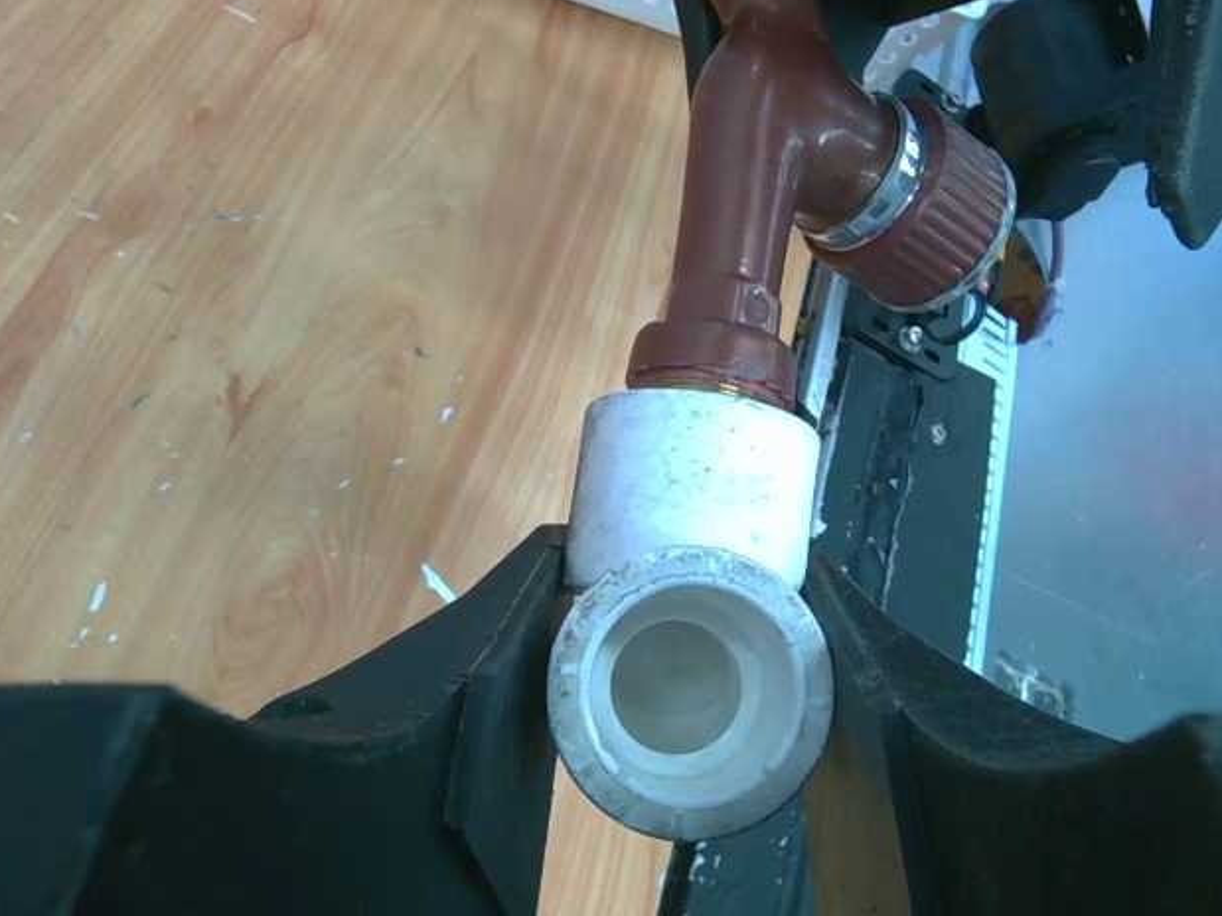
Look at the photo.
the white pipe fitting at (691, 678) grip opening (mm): 29
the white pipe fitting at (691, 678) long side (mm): 57
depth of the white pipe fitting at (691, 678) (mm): 103
